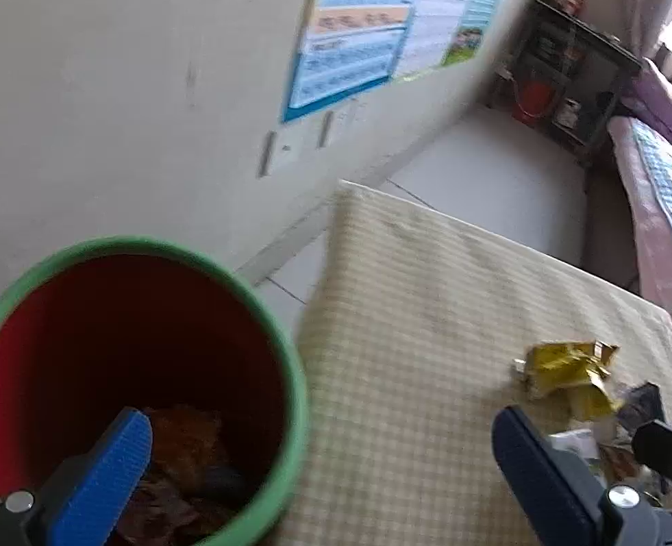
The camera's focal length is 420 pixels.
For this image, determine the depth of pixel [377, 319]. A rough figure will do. Around 14 in
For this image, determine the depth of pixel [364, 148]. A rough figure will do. Around 40 in
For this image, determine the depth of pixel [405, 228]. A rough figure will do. Around 18 in
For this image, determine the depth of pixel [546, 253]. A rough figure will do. Around 53 in
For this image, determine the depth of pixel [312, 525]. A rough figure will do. Around 9 in
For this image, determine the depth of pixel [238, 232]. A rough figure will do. Around 29 in
